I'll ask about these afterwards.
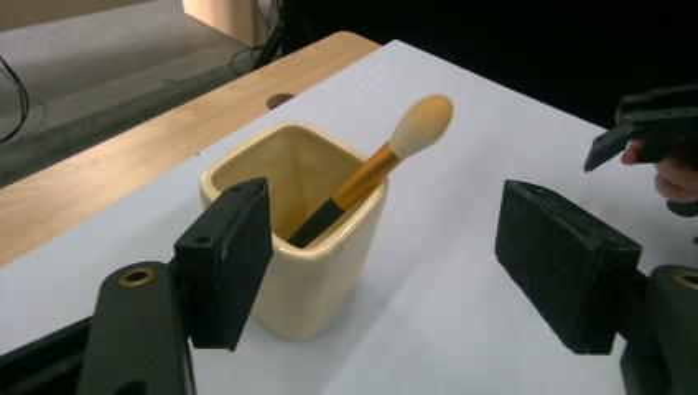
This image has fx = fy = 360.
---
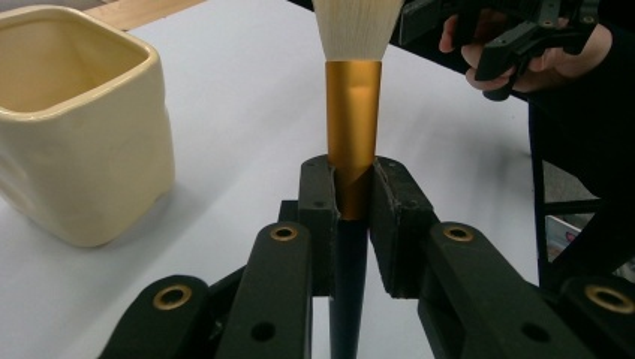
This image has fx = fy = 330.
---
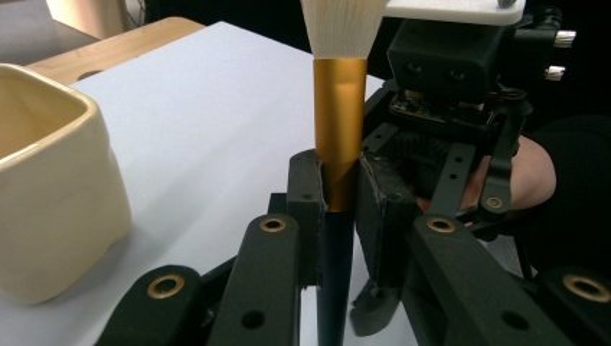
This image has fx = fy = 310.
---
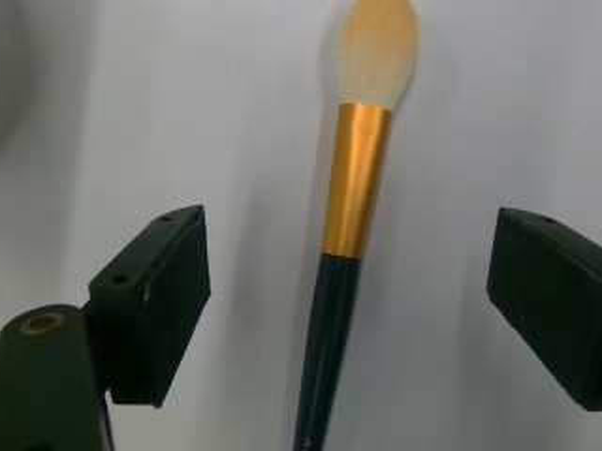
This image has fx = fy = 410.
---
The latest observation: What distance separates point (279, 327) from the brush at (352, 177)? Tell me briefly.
56 mm or so.
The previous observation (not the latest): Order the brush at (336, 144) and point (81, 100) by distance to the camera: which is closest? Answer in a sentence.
That would be the brush at (336, 144).
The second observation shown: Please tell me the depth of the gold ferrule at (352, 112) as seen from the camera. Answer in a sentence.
That's 80 mm.
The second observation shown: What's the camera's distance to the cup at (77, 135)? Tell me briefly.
144 mm, roughly.
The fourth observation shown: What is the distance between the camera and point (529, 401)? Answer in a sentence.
I'd estimate 136 mm.
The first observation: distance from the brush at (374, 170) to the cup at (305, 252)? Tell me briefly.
Approximately 61 mm.
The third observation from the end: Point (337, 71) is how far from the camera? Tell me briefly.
77 mm, roughly.
